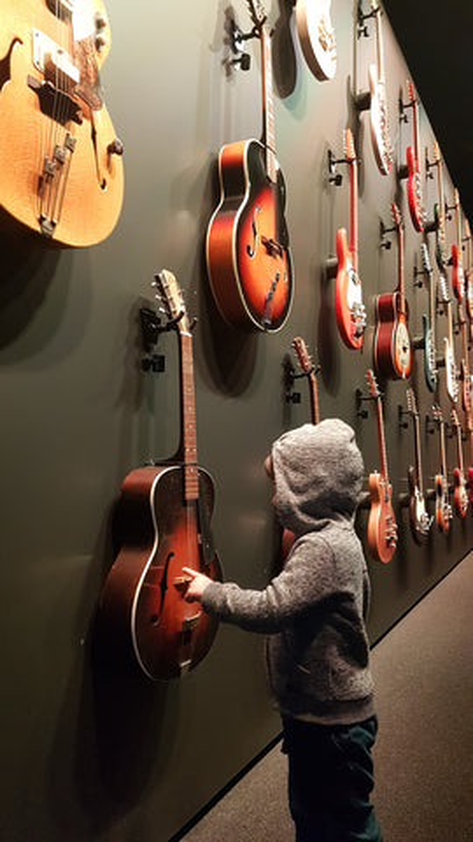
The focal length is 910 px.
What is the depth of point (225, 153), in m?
2.544
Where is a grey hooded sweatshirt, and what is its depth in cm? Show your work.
Location: (314, 581)
Opposite edges: (310, 718), (314, 427)
Size in pixels = √((314 − 310)² + (718 − 427)²) = 291 px
Real size ≈ 64.8 cm
Depth = focal length × real size ÷ size in pixels = 910 × 64.8 ÷ 291 = 202.6 cm
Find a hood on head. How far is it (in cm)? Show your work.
Location: (316, 474)
Opposite edges: (300, 534), (331, 418)
Size in pixels = √((331 − 300)² + (534 − 418)²) = 120 px
Real size ≈ 26.9 cm
Depth = focal length × real size ÷ size in pixels = 910 × 26.9 ÷ 120 = 204.0 cm
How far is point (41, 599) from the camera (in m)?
1.894
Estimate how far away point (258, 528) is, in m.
2.843
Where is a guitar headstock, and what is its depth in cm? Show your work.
Location: (172, 300)
Opposite edges: (162, 271), (183, 332)
Size in pixels = √((183 − 162)² + (332 − 271)²) = 65 px
Real size ≈ 15.5 cm
Depth = focal length × real size ÷ size in pixels = 910 × 15.5 ÷ 65 = 217.0 cm
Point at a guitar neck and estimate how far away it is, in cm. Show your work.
Location: (188, 418)
Opposite edges: (184, 332), (191, 499)
Size in pixels = √((191 − 184)² + (499 − 332)²) = 167 px
Real size ≈ 40.0 cm
Depth = focal length × real size ÷ size in pixels = 910 × 40.0 ÷ 167 = 218.0 cm
